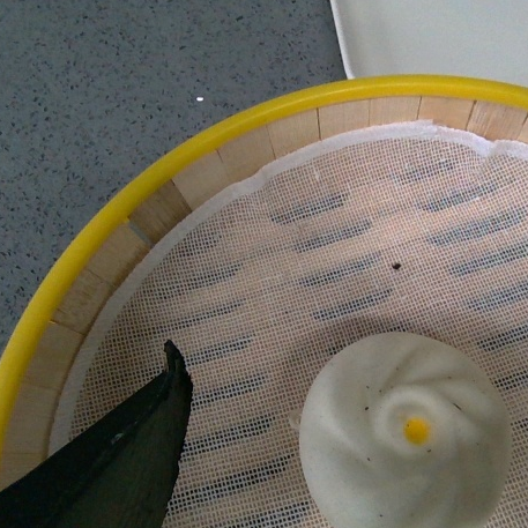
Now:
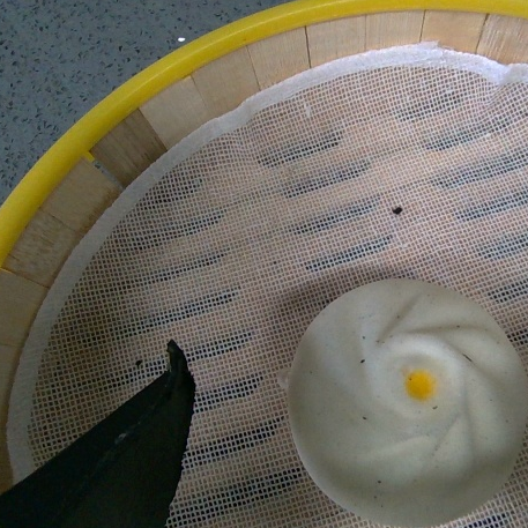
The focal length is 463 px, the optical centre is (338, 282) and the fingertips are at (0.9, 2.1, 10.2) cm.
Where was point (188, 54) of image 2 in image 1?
[216, 134]
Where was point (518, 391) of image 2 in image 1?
[501, 435]
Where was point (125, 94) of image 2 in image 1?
[160, 167]
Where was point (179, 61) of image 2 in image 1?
[208, 140]
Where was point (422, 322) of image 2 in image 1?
[418, 375]
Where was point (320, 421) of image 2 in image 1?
[329, 461]
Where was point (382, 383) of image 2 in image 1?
[383, 428]
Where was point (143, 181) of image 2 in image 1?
[170, 239]
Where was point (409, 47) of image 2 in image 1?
[407, 124]
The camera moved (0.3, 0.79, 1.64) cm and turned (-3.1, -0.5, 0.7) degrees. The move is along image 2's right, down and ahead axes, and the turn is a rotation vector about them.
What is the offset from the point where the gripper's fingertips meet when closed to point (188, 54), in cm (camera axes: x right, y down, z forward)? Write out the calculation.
Same point in image 1: (216, 134)
Lens distortion: small
With the camera's turn undone = (216, 134) rotated by (3.1, 0.5, -0.7) degrees = (216, 108)
Parallax in y = 108 - 54 = 54 px
Pixels from centre = 108 - 282 = -174 px
Depth = (focal length * move down - pixels from centre * move ahead) / parallax = (463 * 0.79 - (-174) * 1.64) / 54 = (365.77 - (-285.36)) / 54 = 651.13 / 54 = 12.1 cm
Right of the camera = (x - centre x) * depth / focal length = (188 - 338) * 12.1 / 463 = -3.9 cm
Down from the camera = (y - centre y) * depth / focal length = (54 - 282) * 12.1 / 463 = -6.0 cm
Offset = (right, down, depth) - fingertips = (-3.9, -6.0, 12.1) - (0.9, 2.1, 10.2) = (-4.8, -8.1, 1.9) cm
Would the fingertips close on that exact spot? no
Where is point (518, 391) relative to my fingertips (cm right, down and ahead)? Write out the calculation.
Same point in image 1: (501, 435)
Lens distortion: small
With the camera's turn undone = (501, 435) rotated by (3.1, 0.5, -0.7) degrees = (505, 406)
Parallax in y = 406 - 391 = 15 px
Pixels from centre = 406 - 282 = 124 px
Depth = (focal length * move down - pixels from centre * move ahead) / parallax = (463 * 0.79 - 124 * 1.64) / 15 = (365.77 - 203.36) / 15 = 162.41 / 15 = 10.8 cm
Right of the camera = (x - centre x) * depth / focal length = (518 - 338) * 10.8 / 463 = 4.2 cm
Down from the camera = (y - centre y) * depth / focal length = (391 - 282) * 10.8 / 463 = 2.5 cm
Offset = (right, down, depth) - fingertips = (4.2, 2.5, 10.8) - (0.9, 2.1, 10.2) = (3.3, 0.4, 0.6) cm
Would the fingertips close on that exact spot? maybe
